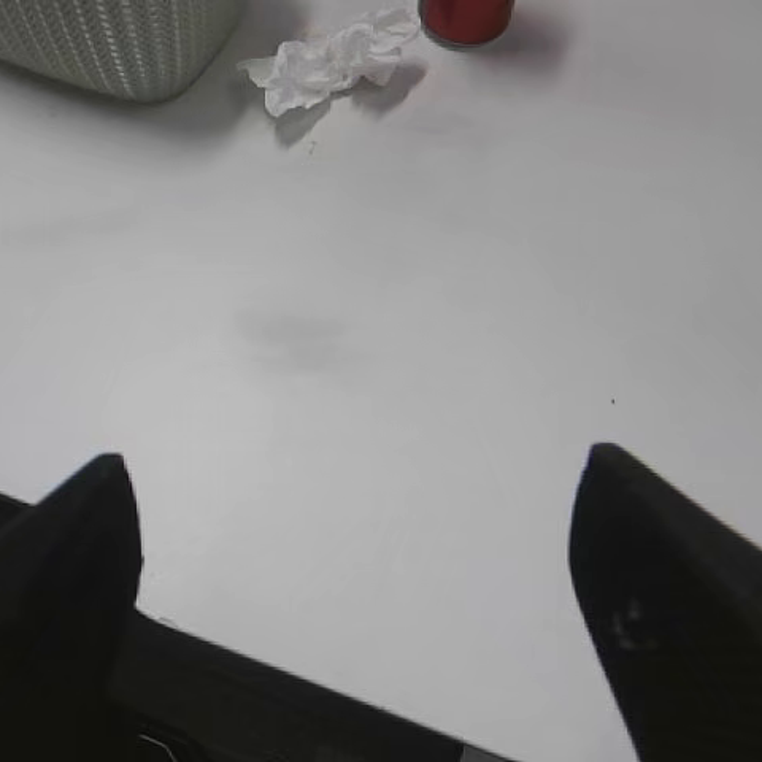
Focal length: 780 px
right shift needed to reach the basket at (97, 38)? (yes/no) No
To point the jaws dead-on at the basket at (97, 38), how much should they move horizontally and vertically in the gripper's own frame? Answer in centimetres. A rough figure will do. 12 cm to the left and 5 cm up
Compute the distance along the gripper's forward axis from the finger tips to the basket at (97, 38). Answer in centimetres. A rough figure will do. 30 cm
